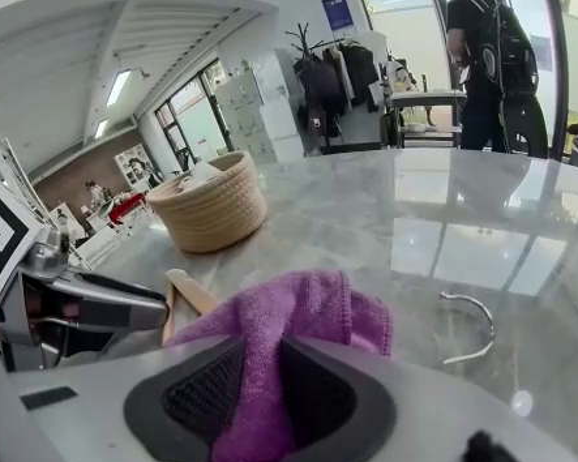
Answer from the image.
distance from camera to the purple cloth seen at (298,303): 5 inches
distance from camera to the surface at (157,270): 10 inches
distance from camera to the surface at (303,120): 103 inches
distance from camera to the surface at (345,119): 101 inches
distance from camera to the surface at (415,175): 12 inches
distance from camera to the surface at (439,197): 9 inches
